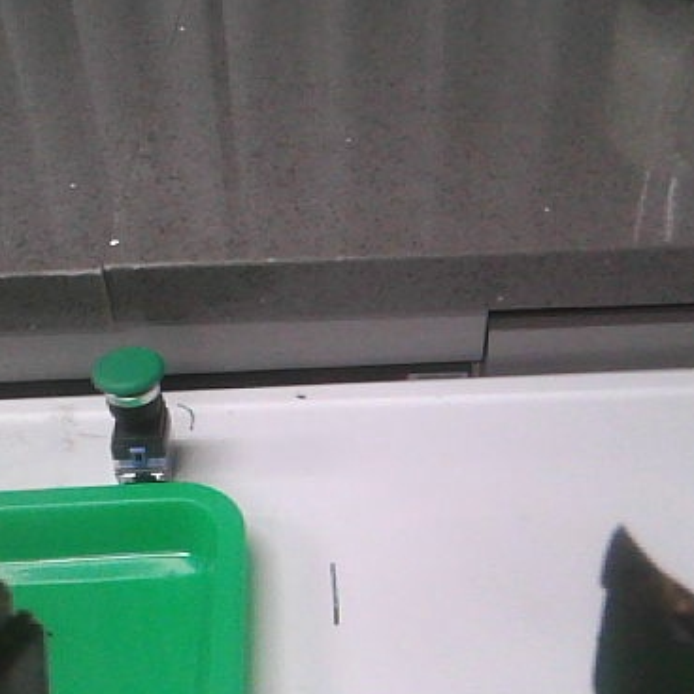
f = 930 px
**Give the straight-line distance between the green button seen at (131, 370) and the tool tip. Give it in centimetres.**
approx. 38.3 cm

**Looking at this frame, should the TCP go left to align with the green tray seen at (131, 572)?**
yep

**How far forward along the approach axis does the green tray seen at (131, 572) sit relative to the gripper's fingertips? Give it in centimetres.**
approx. 31.2 cm

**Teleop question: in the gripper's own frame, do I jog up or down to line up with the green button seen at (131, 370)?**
down

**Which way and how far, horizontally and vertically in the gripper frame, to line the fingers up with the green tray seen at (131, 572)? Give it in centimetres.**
left by 8.8 cm; down by 18.4 cm

